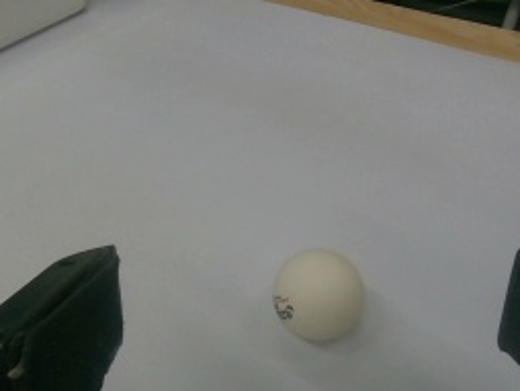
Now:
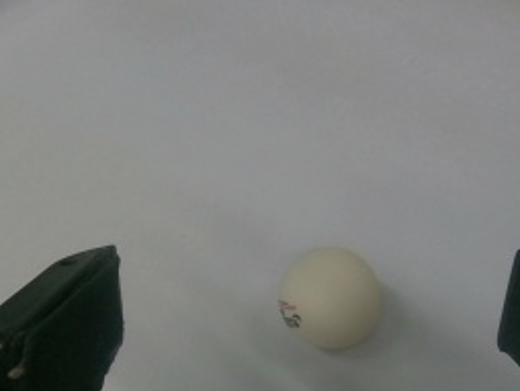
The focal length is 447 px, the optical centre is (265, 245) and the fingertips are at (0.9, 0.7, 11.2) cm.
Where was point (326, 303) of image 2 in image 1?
[318, 297]
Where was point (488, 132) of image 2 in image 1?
[460, 162]
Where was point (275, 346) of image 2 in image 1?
[267, 340]
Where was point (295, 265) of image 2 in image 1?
[288, 263]
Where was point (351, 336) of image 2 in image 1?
[339, 327]
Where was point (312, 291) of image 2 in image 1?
[305, 285]
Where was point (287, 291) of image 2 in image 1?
[282, 287]
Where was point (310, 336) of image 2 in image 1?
[300, 328]
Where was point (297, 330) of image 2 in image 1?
[290, 322]
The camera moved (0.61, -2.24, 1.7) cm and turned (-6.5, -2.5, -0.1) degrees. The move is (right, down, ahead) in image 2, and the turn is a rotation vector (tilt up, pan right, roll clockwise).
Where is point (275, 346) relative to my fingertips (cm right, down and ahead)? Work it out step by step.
Match in image 1: (267, 340)
Lens distortion: small
With the camera's turn undone = (267, 340) rotated by (6.5, 2.5, 0.1) degrees = (286, 288)
Parallax in y = 288 - 346 = -58 px
Pixels from centre = 288 - 245 = 43 px
Depth = (focal length · move down - pixels from centre · move ahead) / parallax = (447 · (-2.24) - 43 · 1.7) / (-58) = (-1001.28 - 73.1) / (-58) = -1074.38 / (-58) = 18.5 cm
Right of the camera = (x - centre x) · depth / focal length = (275 - 265) · 18.5 / 447 = 0.4 cm
Down from the camera = (y - centre y) · depth / focal length = (346 - 245) · 18.5 / 447 = 4.2 cm
From the fingertips = (right, down, depth) - fingertips = (0.4, 4.2, 18.5) - (0.9, 0.7, 11.2) = (-0.5, 3.5, 7.3) cm
Is that point where the fingertips would close? no
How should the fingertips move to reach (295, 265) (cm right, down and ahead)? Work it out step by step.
Match in image 1: (288, 263)
Lens distortion: small
With the camera's turn undone = (288, 263) rotated by (6.5, 2.5, 0.1) degrees = (308, 212)
Parallax in y = 212 - 265 = -53 px
Pixels from centre = 212 - 245 = -33 px
Depth = (focal length · move down - pixels from centre · move ahead) / parallax = (447 · (-2.24) - (-33) · 1.7) / (-53) = (-1001.28 - (-56.1)) / (-53) = -945.18 / (-53) = 17.8 cm
Right of the camera = (x - centre x) · depth / focal length = (295 - 265) · 17.8 / 447 = 1.2 cm
Down from the camera = (y - centre y) · depth / focal length = (265 - 245) · 17.8 / 447 = 0.8 cm
From the fingertips = (right, down, depth) - fingertips = (1.2, 0.8, 17.8) - (0.9, 0.7, 11.2) = (0.3, 0.1, 6.6) cm
Is that point where the fingertips would close? no
